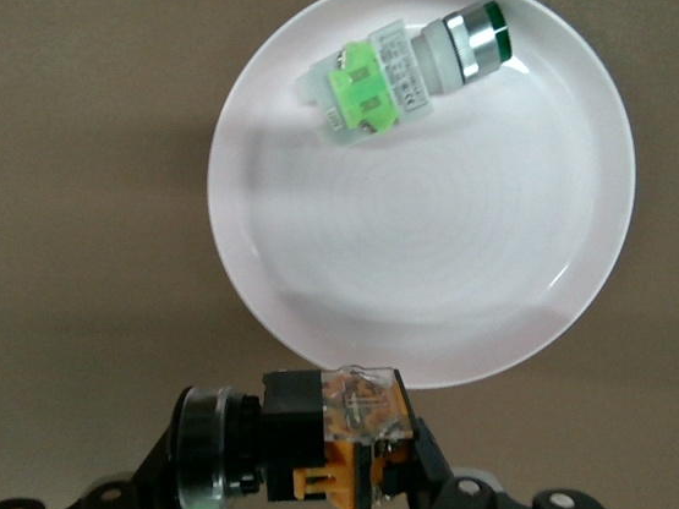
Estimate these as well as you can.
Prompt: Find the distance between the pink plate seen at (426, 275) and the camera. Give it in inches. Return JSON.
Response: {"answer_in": 9}

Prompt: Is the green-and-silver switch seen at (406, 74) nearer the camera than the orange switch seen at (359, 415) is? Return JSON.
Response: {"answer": false}

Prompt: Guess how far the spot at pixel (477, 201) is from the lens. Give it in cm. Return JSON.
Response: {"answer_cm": 22}

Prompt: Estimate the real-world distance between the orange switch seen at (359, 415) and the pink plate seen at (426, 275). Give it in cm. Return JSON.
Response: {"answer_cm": 12}

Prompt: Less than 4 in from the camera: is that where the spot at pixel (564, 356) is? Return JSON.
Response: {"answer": false}

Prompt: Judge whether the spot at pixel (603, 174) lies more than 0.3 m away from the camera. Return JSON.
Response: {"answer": false}

